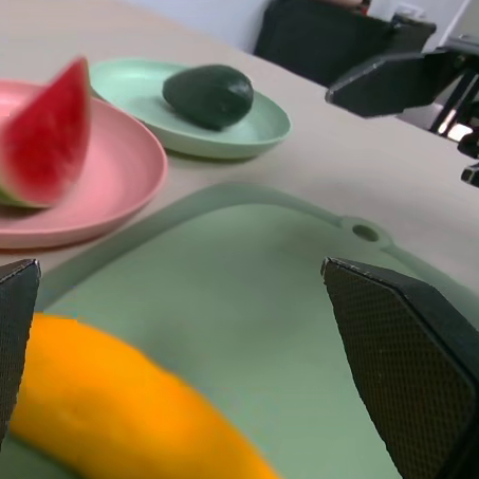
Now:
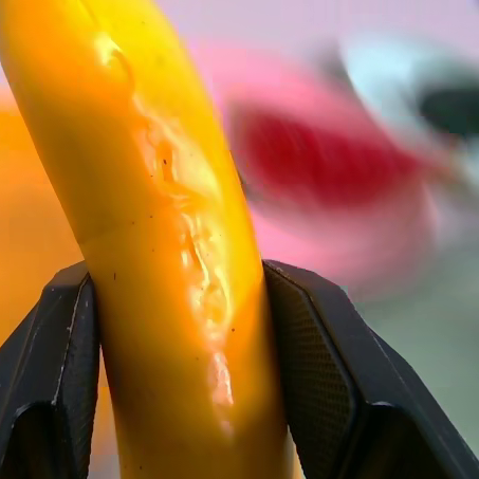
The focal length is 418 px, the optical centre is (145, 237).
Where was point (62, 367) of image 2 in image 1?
on the gripper
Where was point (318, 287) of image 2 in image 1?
on the gripper
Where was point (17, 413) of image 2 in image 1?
on the gripper
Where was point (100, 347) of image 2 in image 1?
on the gripper
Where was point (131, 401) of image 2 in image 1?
on the gripper
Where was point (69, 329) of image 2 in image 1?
on the gripper
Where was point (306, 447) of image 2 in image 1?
on the gripper
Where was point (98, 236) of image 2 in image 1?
moved
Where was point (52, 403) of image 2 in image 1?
on the gripper
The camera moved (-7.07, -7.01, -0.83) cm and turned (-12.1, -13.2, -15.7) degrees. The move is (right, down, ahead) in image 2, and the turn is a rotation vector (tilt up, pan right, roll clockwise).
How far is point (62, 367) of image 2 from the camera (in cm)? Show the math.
Match in image 1: it moves with the camera, so can't triangulate
Estimated depth ≈ 6.3 cm
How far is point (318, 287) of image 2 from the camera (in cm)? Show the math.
Match in image 1: it moves with the camera, so can't triangulate
Estimated depth ≈ 7.7 cm
